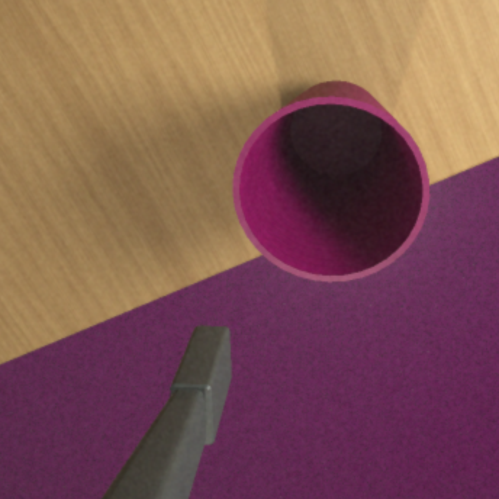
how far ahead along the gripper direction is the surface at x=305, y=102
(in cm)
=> 11.9 centimetres
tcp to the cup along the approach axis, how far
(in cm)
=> 20.9 centimetres
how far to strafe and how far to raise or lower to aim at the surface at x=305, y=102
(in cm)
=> left 2.5 centimetres, up 3.9 centimetres
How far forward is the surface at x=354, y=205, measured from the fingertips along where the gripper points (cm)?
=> 18.1 centimetres
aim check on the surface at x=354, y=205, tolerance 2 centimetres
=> no
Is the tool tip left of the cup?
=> no
